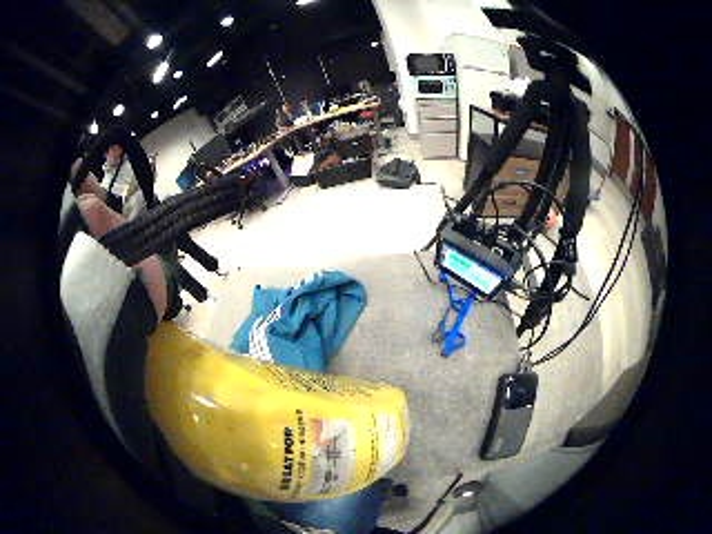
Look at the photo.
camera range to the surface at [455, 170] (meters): 1.47
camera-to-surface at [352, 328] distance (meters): 0.30
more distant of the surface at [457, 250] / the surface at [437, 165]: surface at [437, 165]
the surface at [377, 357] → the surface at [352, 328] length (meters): 0.07
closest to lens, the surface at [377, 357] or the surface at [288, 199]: surface at [377, 357]
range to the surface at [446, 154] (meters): 1.61
